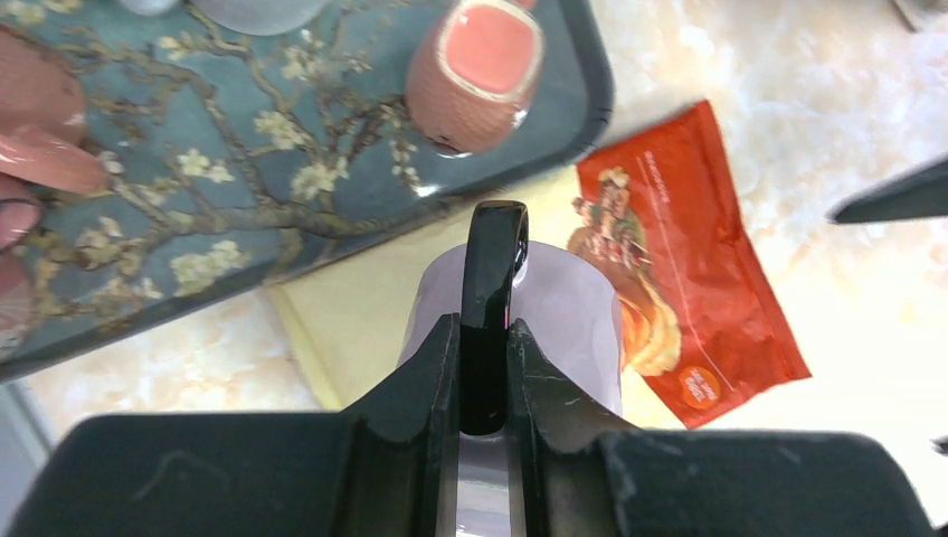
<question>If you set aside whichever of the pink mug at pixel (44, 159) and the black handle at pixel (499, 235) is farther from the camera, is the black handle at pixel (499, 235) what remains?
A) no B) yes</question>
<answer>B) yes</answer>
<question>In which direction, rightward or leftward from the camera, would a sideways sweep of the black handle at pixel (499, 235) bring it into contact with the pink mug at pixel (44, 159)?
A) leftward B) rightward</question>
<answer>A) leftward</answer>
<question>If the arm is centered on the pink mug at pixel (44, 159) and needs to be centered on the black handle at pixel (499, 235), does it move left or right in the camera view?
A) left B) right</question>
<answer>B) right</answer>
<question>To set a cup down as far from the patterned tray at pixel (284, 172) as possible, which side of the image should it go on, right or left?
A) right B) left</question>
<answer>A) right</answer>
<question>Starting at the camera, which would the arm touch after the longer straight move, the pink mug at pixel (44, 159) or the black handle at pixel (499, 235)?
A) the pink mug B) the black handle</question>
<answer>A) the pink mug</answer>
